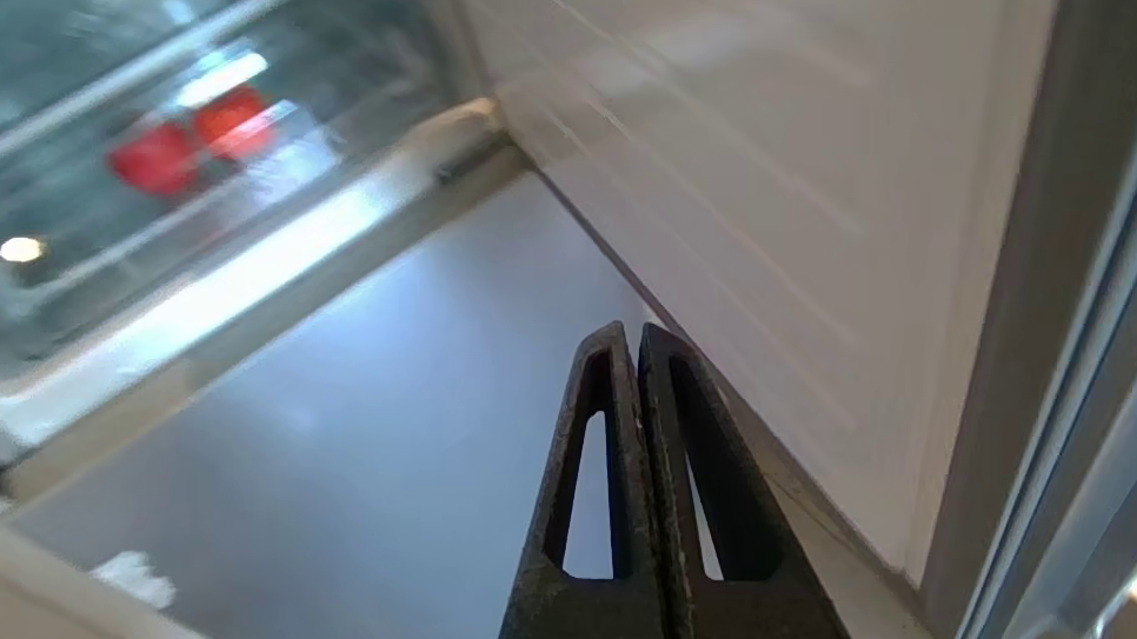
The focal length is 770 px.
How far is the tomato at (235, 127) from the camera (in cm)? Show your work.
Real size ≈ 6.2 cm
Endpoints: (206, 144), (268, 108)
Size in the image = √((268 - 206)² + (144 - 108)²) = 72 px
Distance = focal length × real size / size in the image = 770 × 6.2 / 72 = 66.3 cm
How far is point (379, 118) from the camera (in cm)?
71.9
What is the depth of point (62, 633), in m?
0.83
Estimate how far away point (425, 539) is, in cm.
93.8
